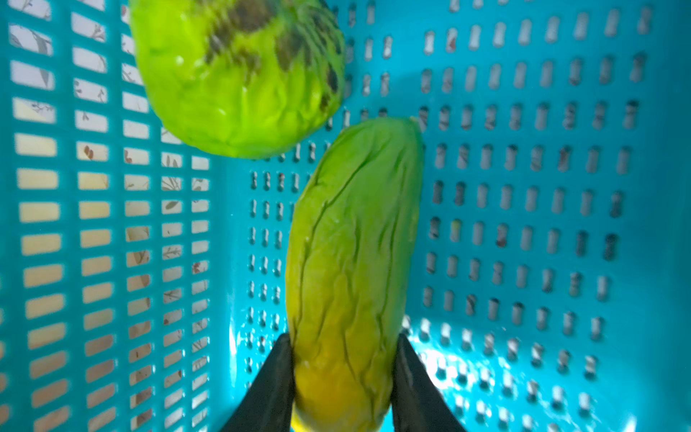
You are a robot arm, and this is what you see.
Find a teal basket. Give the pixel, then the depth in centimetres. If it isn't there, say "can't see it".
(560,187), 9.5 cm

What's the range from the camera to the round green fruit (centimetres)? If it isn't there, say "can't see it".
6.6

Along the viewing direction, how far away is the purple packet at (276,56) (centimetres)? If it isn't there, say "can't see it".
can't see it

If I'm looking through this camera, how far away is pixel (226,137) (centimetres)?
7.8

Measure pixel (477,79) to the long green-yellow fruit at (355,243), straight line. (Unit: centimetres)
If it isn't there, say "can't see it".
8.6

